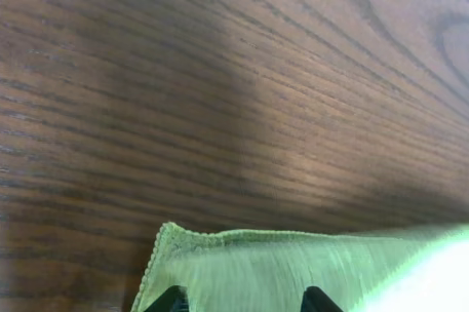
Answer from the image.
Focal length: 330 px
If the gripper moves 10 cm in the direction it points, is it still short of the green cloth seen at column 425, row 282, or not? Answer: No
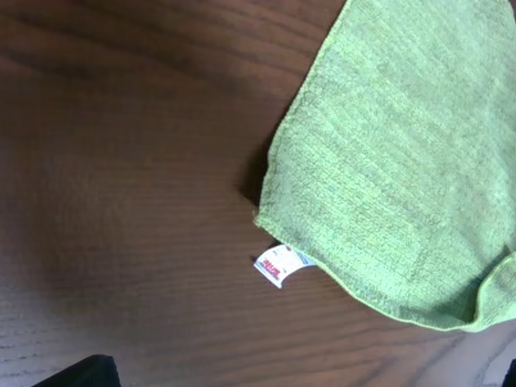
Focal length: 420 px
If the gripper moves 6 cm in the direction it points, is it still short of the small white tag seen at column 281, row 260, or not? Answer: Yes
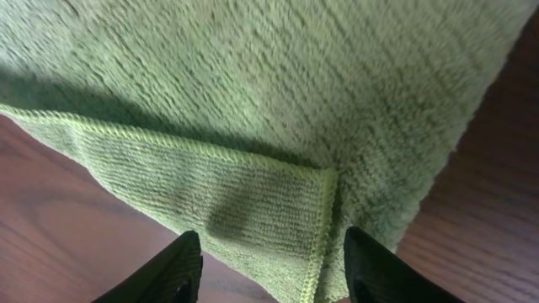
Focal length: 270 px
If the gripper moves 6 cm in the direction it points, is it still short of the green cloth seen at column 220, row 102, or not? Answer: No
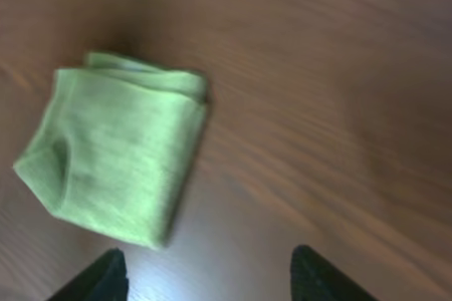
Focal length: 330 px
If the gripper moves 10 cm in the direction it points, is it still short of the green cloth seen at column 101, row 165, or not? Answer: Yes
